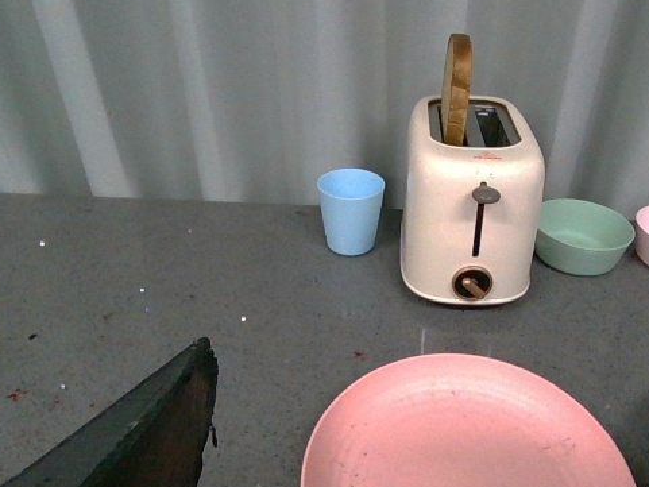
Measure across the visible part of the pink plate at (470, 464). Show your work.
Actual size ≈ 23.0 cm
Edges: (304, 457), (622, 457)
Apparent size = 622 − 304 = 318 px
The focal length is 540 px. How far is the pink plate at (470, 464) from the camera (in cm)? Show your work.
Depth = focal length × actual size ÷ apparent size = 540 × 23.0 ÷ 318 = 39.1 cm
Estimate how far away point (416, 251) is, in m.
0.544
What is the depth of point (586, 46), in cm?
62.1
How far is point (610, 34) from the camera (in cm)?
62.6
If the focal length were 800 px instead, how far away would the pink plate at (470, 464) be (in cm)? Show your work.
Depth = focal length × actual size ÷ apparent size = 800 × 23.0 ÷ 318 = 57.9 cm
